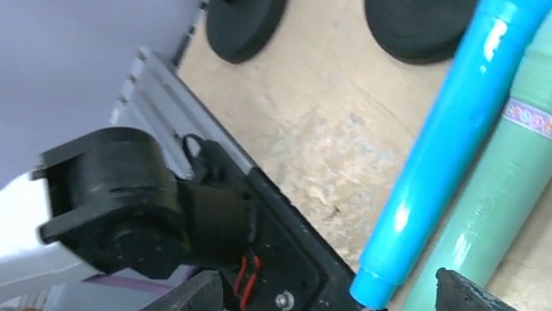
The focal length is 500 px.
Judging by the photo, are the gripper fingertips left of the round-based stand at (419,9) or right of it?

left

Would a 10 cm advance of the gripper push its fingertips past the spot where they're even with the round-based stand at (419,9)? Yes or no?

No.

